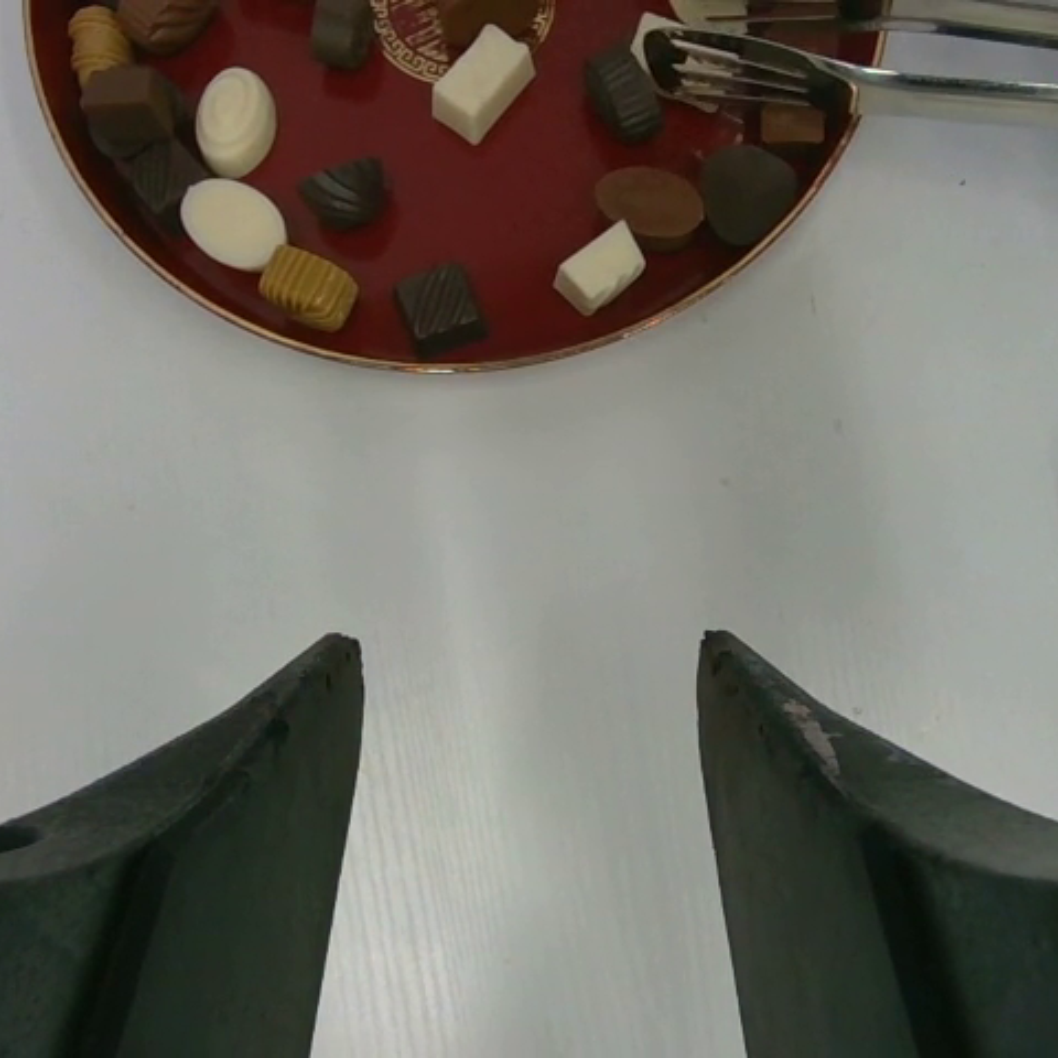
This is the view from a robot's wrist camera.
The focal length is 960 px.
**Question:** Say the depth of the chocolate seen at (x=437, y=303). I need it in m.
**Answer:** 0.316m

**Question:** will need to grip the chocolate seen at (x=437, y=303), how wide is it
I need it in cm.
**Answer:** 2.4cm

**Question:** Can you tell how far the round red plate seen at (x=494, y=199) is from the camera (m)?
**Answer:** 0.336m

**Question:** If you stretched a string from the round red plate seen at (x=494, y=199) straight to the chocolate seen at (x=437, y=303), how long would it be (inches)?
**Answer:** 1.9in

